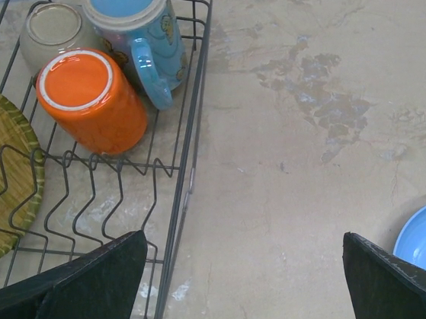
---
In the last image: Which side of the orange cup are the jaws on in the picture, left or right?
right
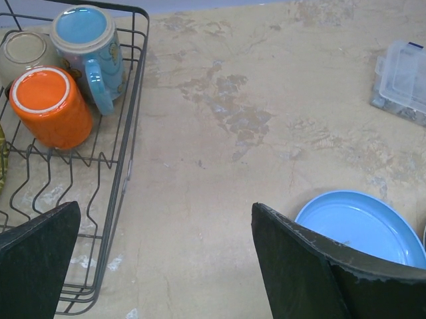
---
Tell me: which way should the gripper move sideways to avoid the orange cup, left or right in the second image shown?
right
